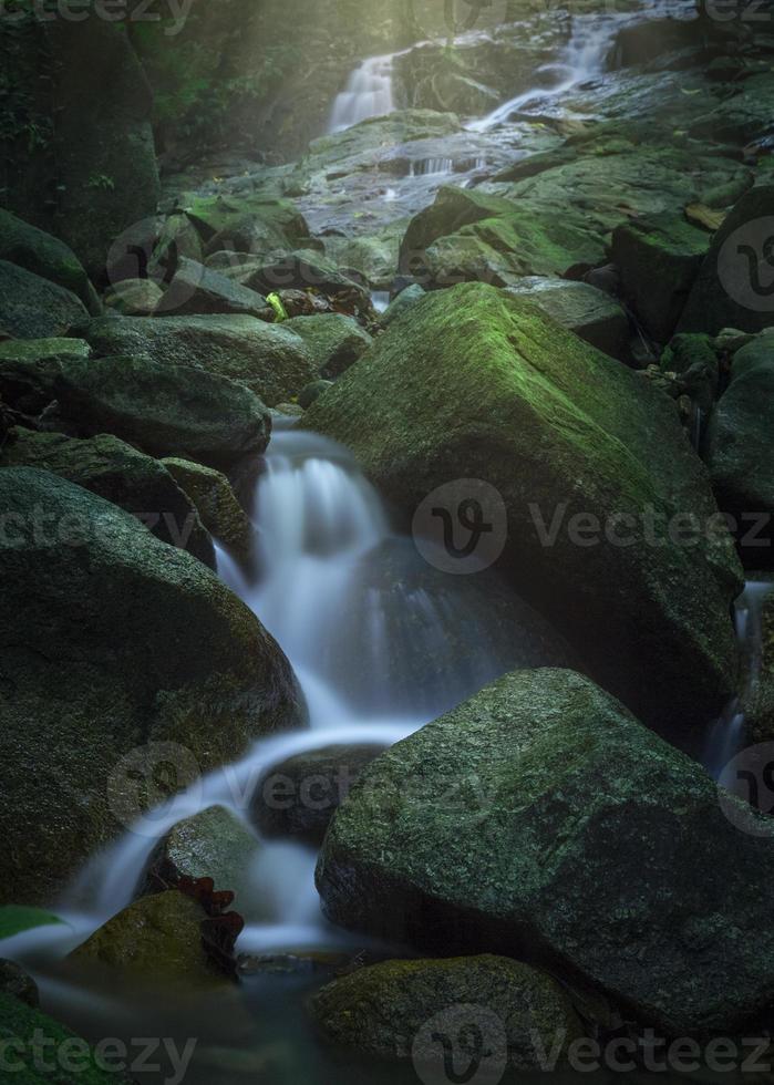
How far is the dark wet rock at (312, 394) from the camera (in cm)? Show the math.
Edges: (298, 405), (326, 379)
Physical size: about 30.6 cm
Size in the image = sqrt((326 - 298)^2 + (405 - 379)^2) = 38 px
Focal length: about 930 px
Depth = focal length * physical size / size in the image = 930 * 30.6 / 38 = 748.9 cm
